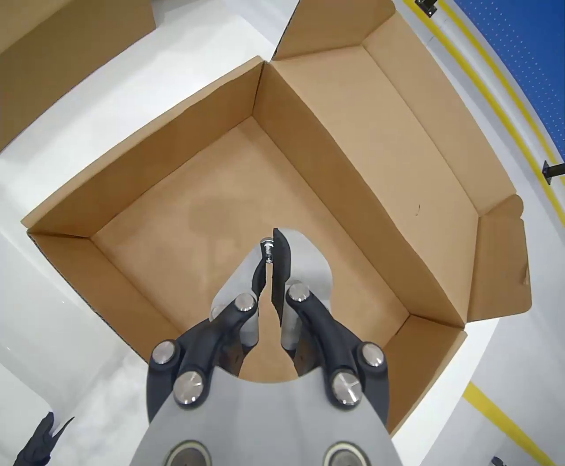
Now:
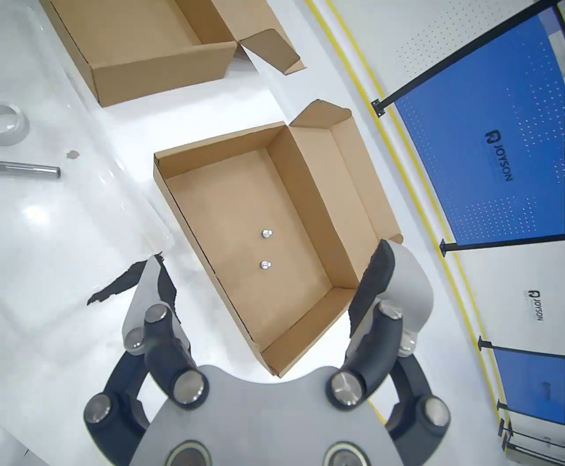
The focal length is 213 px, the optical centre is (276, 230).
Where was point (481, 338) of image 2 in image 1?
out of view
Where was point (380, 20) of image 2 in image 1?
out of view
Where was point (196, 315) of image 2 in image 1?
hidden
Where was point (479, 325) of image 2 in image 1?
out of view
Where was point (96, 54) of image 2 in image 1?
out of view
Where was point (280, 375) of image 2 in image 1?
out of view
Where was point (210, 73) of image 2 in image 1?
[125, 28]
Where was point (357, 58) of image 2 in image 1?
out of view
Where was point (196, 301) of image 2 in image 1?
hidden
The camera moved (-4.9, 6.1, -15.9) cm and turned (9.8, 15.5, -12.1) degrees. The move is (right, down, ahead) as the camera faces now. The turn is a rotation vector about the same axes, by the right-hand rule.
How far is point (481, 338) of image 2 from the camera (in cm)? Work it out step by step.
In image 1: out of view, so can't triangulate
Depth by eye ≈ 223.9 cm
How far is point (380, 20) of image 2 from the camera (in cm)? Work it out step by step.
In image 1: out of view, so can't triangulate
Depth by eye ≈ 130.0 cm
